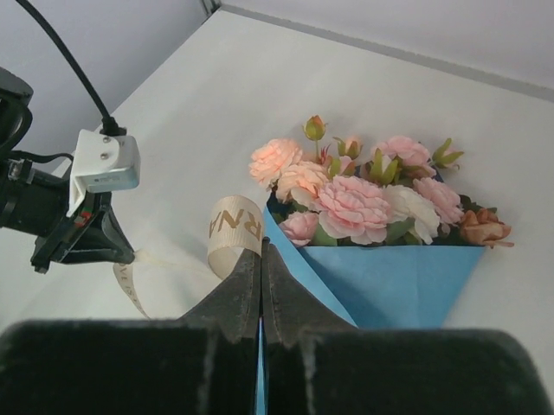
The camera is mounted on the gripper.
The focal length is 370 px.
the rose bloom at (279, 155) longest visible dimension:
6.7 cm.
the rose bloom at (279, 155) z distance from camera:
44.0 cm.
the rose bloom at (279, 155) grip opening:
3.6 cm.
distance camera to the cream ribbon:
13.7 cm.
